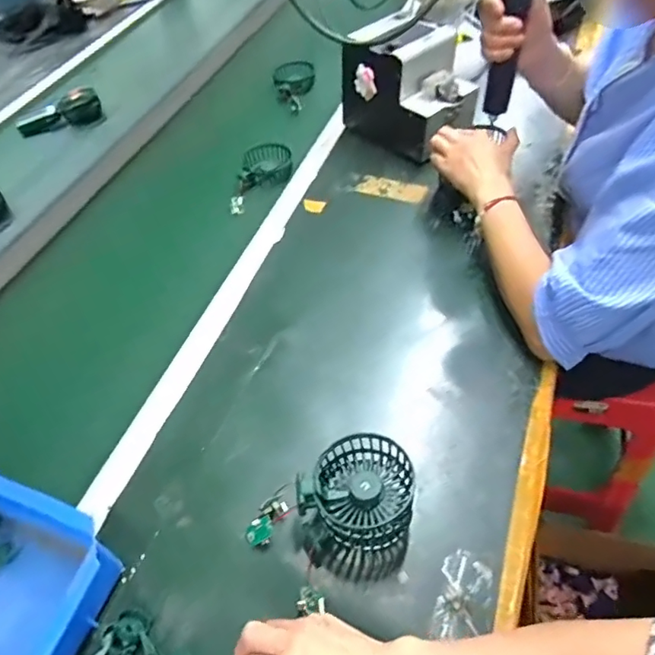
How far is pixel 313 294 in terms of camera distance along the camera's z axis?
709 mm

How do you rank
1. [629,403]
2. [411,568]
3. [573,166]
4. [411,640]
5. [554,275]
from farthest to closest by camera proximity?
[629,403], [573,166], [554,275], [411,568], [411,640]

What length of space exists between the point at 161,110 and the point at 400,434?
90.5 cm

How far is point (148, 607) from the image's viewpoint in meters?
0.435

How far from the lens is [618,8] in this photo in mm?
616

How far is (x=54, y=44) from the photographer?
4.726ft

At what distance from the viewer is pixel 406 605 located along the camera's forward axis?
447 mm

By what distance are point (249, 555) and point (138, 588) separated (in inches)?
4.21

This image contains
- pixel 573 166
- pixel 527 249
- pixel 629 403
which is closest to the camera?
pixel 527 249

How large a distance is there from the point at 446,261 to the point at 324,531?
0.434 meters

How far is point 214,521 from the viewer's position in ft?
1.622

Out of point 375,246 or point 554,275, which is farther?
point 375,246

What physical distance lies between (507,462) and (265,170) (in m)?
0.616

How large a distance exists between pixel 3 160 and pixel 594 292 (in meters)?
1.095

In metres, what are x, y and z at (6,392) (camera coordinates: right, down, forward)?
(-0.429, 0.087, 0.661)

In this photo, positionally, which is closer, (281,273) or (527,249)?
(527,249)

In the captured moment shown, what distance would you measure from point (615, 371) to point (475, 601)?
1.564 ft

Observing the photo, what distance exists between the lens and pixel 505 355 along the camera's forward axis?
61.9 cm

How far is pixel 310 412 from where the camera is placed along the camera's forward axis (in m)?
0.596

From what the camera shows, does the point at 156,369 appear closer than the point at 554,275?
No

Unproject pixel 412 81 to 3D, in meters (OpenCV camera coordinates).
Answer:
(0.125, -0.362, 0.823)

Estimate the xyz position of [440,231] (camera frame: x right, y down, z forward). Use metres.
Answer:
(0.163, -0.136, 0.783)

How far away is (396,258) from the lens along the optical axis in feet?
2.489
